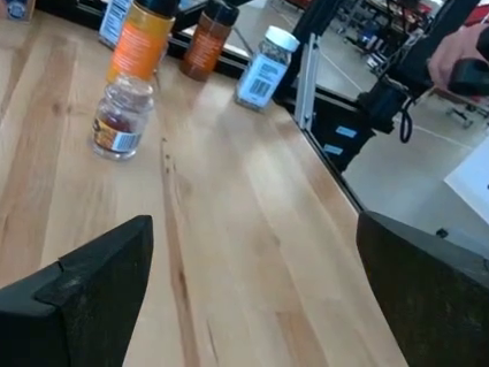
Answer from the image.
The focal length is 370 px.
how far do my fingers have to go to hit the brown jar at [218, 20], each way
10 mm left, 65 mm up and 416 mm forward in the hand's frame.

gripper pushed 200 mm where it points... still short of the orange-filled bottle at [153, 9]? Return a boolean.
True

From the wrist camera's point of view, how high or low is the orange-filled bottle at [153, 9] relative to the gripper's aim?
Looks like 73 mm up.

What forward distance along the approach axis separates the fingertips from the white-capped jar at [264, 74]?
Still 403 mm.

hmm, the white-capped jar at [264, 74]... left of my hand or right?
Right, judging by the image.

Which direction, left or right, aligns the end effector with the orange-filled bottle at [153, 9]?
That's left.

